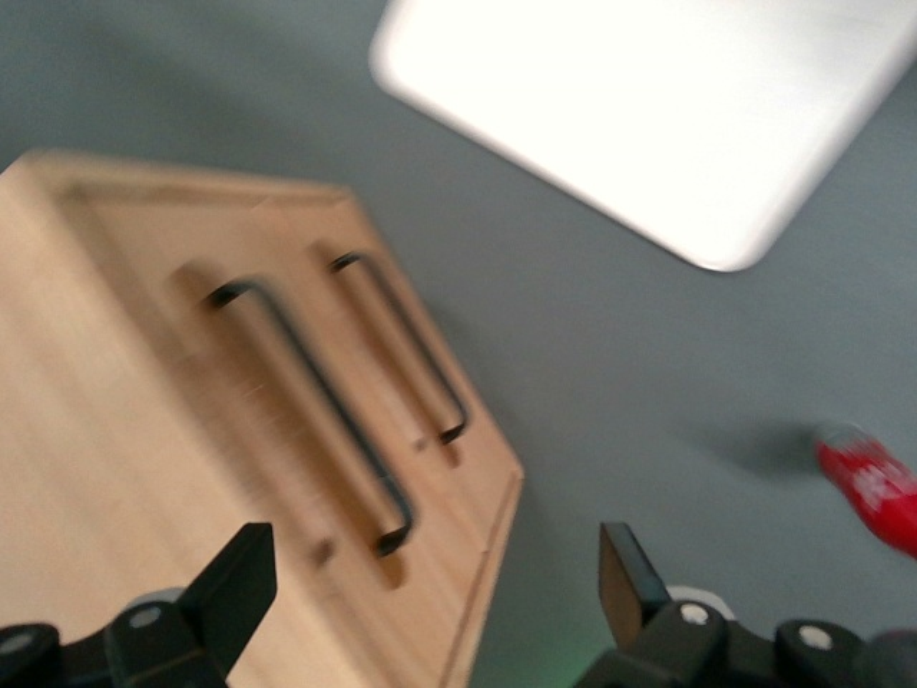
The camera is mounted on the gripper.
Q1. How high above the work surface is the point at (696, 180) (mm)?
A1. 0 millimeters

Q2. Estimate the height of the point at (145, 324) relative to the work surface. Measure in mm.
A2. 331 millimeters

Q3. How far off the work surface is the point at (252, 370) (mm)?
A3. 288 millimeters

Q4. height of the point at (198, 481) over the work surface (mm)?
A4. 345 millimeters

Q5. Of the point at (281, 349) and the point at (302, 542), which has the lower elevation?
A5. The point at (281, 349)

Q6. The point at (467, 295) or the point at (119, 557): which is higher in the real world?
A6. The point at (119, 557)

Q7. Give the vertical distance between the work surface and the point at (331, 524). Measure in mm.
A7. 301 millimeters

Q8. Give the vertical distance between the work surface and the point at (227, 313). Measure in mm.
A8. 281 millimeters

